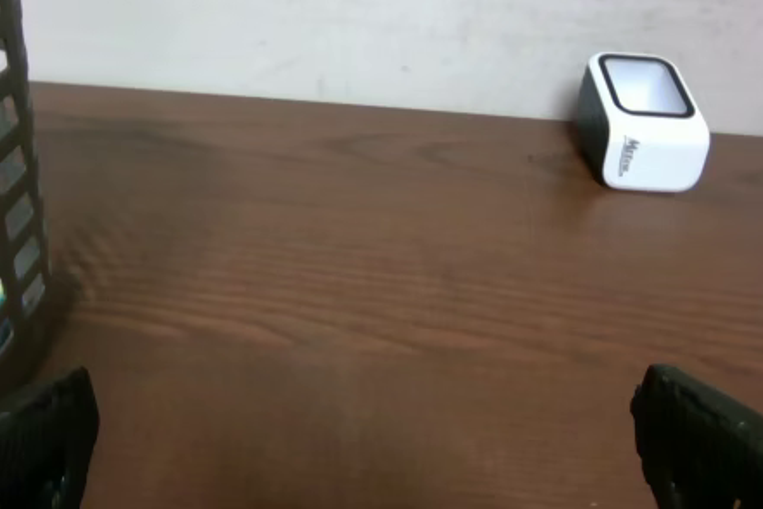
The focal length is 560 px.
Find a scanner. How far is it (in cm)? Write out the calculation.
Pixel: (644, 120)
Opposite edges: (571, 118), (708, 126)
Size in pixels = sqrt((708 - 571)^2 + (126 - 118)^2) = 137 px
Real size: about 12.0 cm
Depth = focal length * real size / size in pixels = 560 * 12.0 / 137 = 49.1 cm
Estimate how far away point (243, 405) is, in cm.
28.5
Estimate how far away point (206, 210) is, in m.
0.425
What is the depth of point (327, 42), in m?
0.569
